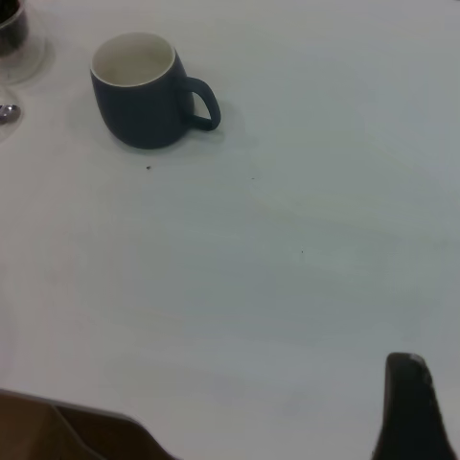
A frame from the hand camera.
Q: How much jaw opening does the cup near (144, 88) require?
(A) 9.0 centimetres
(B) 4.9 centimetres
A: (A) 9.0 centimetres
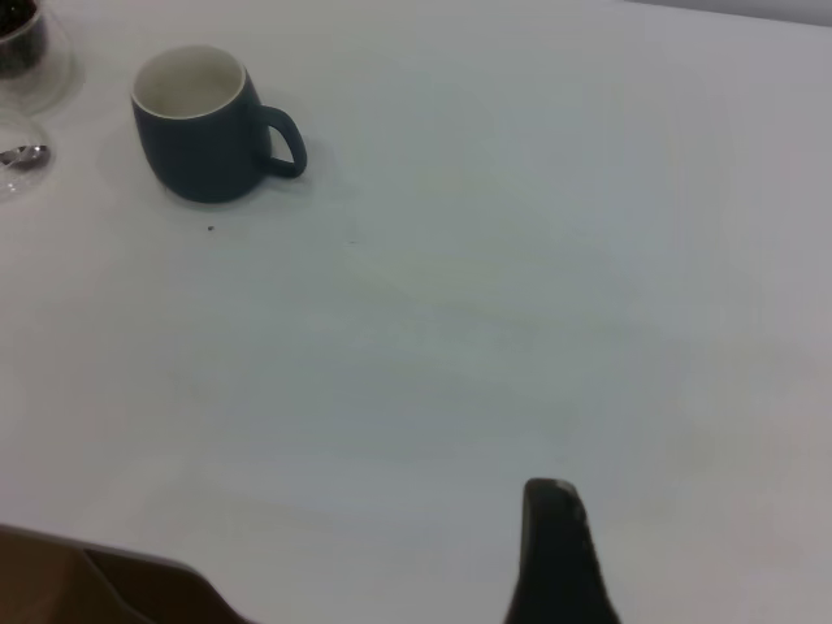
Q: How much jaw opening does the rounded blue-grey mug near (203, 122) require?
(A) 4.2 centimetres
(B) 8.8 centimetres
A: (B) 8.8 centimetres
